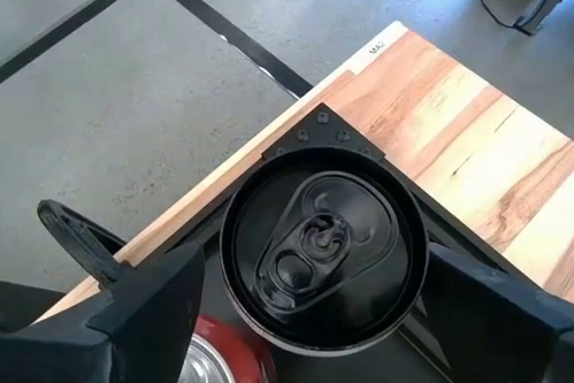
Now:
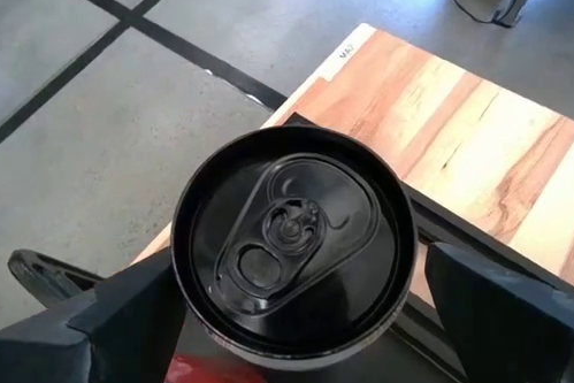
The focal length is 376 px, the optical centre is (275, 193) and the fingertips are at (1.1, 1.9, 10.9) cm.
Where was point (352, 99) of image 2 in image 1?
[377, 96]
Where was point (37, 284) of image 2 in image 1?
[66, 235]
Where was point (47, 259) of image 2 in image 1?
[70, 211]
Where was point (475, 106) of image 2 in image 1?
[491, 119]
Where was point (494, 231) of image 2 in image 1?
[490, 240]
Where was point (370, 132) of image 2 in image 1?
[390, 131]
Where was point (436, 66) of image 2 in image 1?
[461, 75]
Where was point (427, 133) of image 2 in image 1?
[443, 139]
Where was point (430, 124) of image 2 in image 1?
[447, 131]
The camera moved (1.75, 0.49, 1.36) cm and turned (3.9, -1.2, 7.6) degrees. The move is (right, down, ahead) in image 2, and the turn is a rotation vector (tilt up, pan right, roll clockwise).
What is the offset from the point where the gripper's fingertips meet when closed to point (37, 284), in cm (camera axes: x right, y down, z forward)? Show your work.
Same point in image 1: (66, 235)
Lens distortion: small
Corrected for the turn = (66, 235) rotated by (-3.9, 1.2, -7.6) degrees = (83, 287)
Shift in x = 83 - 37 = 46 px
Pixels from centre = 83 - 275 = -192 px
Depth = (focal length · move right - pixels from centre · move ahead) / shift = (376 · 1.75 - (-192) · 1.36) / 46 = (658 - (-261.12)) / 46 = 919.12 / 46 = 20.0 cm
Right of the camera ≈ -12.9 cm
Down from the camera ≈ 4.9 cm
Offset = (right, down, depth) - fingertips = (-12.9, 4.9, 20.0) - (1.1, 1.9, 10.9) = (-14.0, 3.0, 9.1) cm
Would closing now pinch that exact spot? no
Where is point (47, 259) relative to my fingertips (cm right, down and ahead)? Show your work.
Same point in image 1: (70, 211)
Lens distortion: small
Corrected for the turn = (70, 211) rotated by (-3.9, 1.2, -7.6) degrees = (84, 263)
Shift in x = 84 - 47 = 37 px
Pixels from centre = 84 - 275 = -191 px
Depth = (focal length · move right - pixels from centre · move ahead) / shift = (376 · 1.75 - (-191) · 1.36) / 37 = (658 - (-259.76)) / 37 = 917.76 / 37 = 24.8 cm
Right of the camera ≈ -15.3 cm
Down from the camera ≈ 4.4 cm
Offset = (right, down, depth) - fingertips = (-15.3, 4.4, 24.8) - (1.1, 1.9, 10.9) = (-16.4, 2.5, 13.9) cm
Would closing now pinch that exact spot? no
